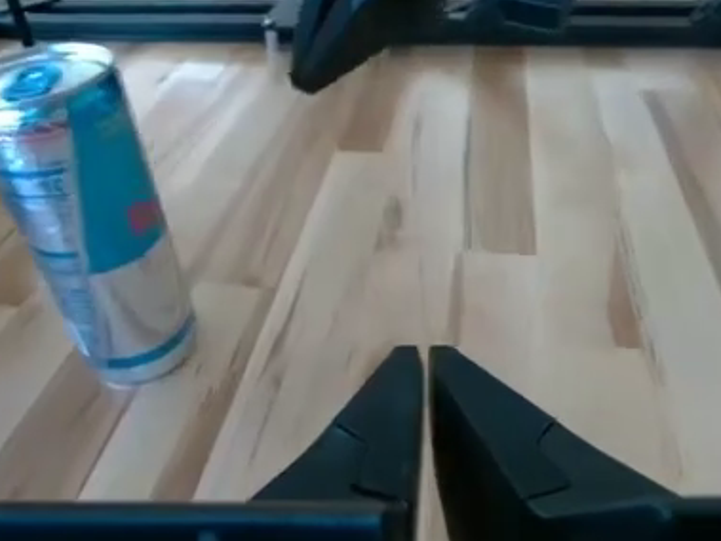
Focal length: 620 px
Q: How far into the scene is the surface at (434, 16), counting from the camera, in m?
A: 0.286 metres from the camera.
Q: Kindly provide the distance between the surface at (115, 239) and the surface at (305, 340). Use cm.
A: I get 10.1 centimetres.
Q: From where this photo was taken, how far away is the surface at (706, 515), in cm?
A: About 3.5 centimetres.
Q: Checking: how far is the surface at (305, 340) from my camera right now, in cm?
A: About 29.4 centimetres.
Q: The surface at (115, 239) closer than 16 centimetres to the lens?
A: no
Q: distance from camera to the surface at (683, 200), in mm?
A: Depth: 363 millimetres.
